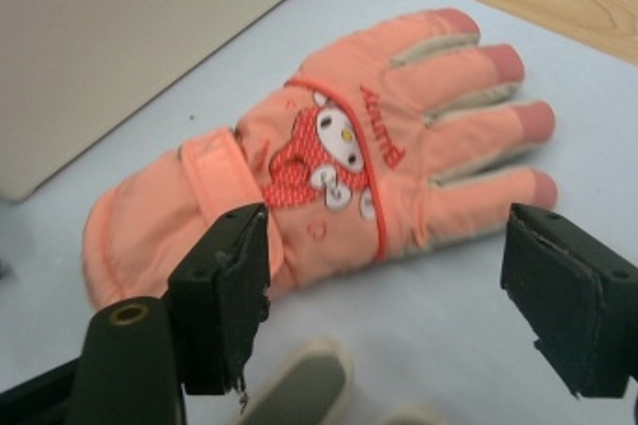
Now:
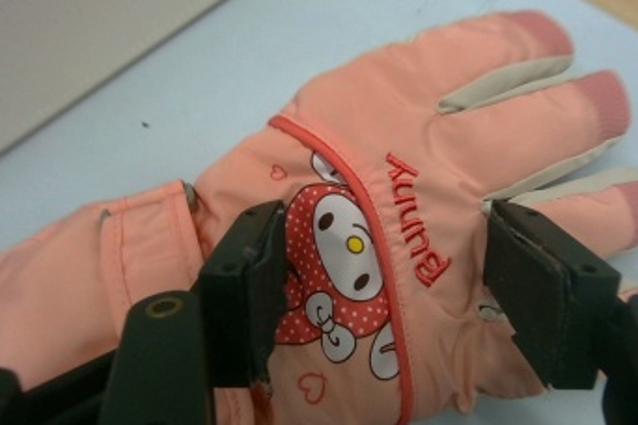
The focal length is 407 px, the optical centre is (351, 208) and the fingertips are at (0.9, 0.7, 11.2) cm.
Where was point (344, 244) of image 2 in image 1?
[340, 135]
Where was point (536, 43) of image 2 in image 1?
[451, 26]
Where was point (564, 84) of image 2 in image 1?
[472, 49]
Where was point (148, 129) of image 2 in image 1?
[194, 119]
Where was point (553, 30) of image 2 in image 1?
[462, 18]
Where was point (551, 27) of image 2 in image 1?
[461, 16]
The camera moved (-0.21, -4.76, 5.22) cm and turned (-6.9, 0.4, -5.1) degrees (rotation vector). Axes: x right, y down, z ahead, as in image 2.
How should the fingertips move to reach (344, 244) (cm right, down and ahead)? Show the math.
In image 1: (340, 135)
Lens distortion: small
With the camera's turn undone = (340, 135) rotated by (6.9, -0.4, 5.1) degrees = (346, 82)
Disparity in y = 82 - 244 = -162 px
Pixels from centre = 82 - 208 = -126 px
Depth = (focal length · move down - pixels from centre · move ahead) / disparity = (407 · (-4.76) - (-126) · 5.22) / (-162) = (-1937.32 - (-657.72)) / (-162) = -1279.6 / (-162) = 7.9 cm
Right of the camera = (x - centre x) · depth / focal length = (344 - 351) · 7.9 / 407 = -0.1 cm
Down from the camera = (y - centre y) · depth / focal length = (244 - 208) · 7.9 / 407 = 0.7 cm
From the fingertips = (right, down, depth) - fingertips = (-0.1, 0.7, 7.9) - (0.9, 0.7, 11.2) = (-1.0, 0.0, -3.3) cm
Between the fingers? maybe
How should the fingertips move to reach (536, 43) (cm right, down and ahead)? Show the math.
In image 1: (451, 26)
Lens distortion: small
With the camera's turn undone = (451, 26) rotated by (6.9, -0.4, 5.1) degrees = (473, -26)
Disparity in y = -26 - 43 = -69 px
Pixels from centre = -26 - 208 = -234 px
Depth = (focal length · move down - pixels from centre · move ahead) / disparity = (407 · (-4.76) - (-234) · 5.22) / (-69) = (-1937.32 - (-1221.48)) / (-69) = -715.84 / (-69) = 10.4 cm
Right of the camera = (x - centre x) · depth / focal length = (536 - 351) · 10.4 / 407 = 4.7 cm
Down from the camera = (y - centre y) · depth / focal length = (43 - 208) · 10.4 / 407 = -4.2 cm
From the fingertips = (right, down, depth) - fingertips = (4.7, -4.2, 10.4) - (0.9, 0.7, 11.2) = (3.8, -4.9, -0.8) cm
Between the fingers? no
